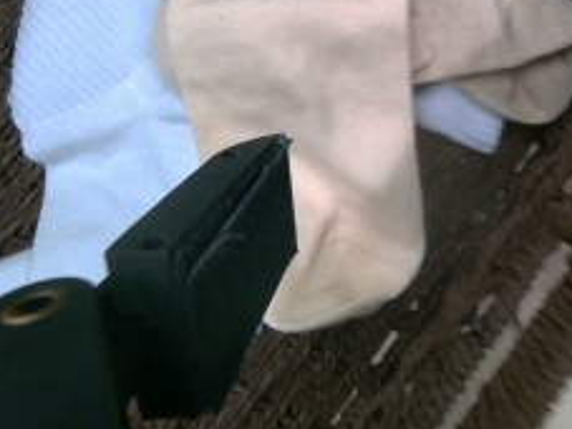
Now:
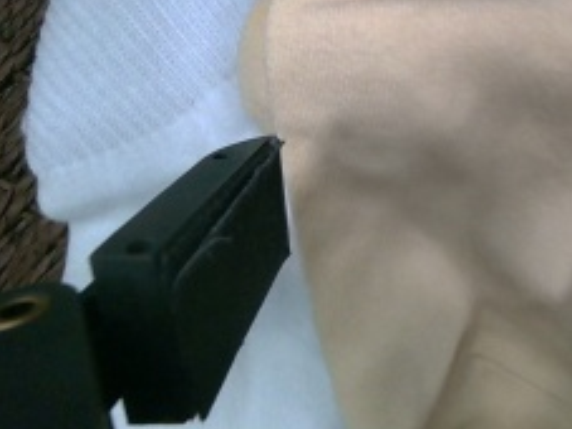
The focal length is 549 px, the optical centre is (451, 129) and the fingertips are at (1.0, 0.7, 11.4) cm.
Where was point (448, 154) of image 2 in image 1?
[295, 93]
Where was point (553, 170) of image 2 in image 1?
[368, 101]
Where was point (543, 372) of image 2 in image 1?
[382, 246]
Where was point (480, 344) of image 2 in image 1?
[340, 232]
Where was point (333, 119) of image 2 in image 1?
[216, 75]
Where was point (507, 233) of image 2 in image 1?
[342, 146]
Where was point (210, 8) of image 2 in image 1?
[133, 10]
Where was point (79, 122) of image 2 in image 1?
[48, 91]
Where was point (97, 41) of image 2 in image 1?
[56, 35]
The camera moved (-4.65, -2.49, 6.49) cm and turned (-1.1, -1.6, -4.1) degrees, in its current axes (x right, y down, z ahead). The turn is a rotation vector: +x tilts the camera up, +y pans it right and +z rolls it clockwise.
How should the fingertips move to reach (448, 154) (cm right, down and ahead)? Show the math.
In image 1: (295, 93)
Lens distortion: small
Without the rotation = (295, 93) rotated by (1.1, 1.6, 4.1) degrees = (315, 72)
Disparity in x = 315 - 448 = -133 px
Pixels from centre = 315 - 451 = -136 px
Depth = (focal length × move right - pixels from centre × move ahead) / disparity = (549 × (-4.65) - (-136) × 6.49) / (-133) = (-2552.85 - (-882.64)) / (-133) = -1670.21 / (-133) = 12.6 cm
Right of the camera = (x - centre x) × depth / focal length = (448 - 451) × 12.6 / 549 = -0.1 cm
Down from the camera = (y - centre y) × depth / focal length = (154 - 129) × 12.6 / 549 = 0.6 cm
Offset = (right, down, depth) - fingertips = (-0.1, 0.6, 12.6) - (1.0, 0.7, 11.4) = (-1.1, -0.1, 1.2) cm
Between the fingers? maybe
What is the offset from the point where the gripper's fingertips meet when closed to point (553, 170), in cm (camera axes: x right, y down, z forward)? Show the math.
In image 1: (368, 101)
Lens distortion: small
Without the rotation = (368, 101) rotated by (1.1, 1.6, 4.1) degrees = (386, 85)
Disparity in x = 386 - 553 = -167 px
Pixels from centre = 386 - 451 = -65 px
Depth = (focal length × move right - pixels from centre × move ahead) / disparity = (549 × (-4.65) - (-65) × 6.49) / (-167) = (-2552.85 - (-421.85)) / (-167) = -2131 / (-167) = 12.8 cm
Right of the camera = (x - centre x) × depth / focal length = (553 - 451) × 12.8 / 549 = 2.4 cm
Down from the camera = (y - centre y) × depth / focal length = (170 - 129) × 12.8 / 549 = 1.0 cm
Offset = (right, down, depth) - fingertips = (2.4, 1.0, 12.8) - (1.0, 0.7, 11.4) = (1.4, 0.3, 1.4) cm
Between the fingers? maybe
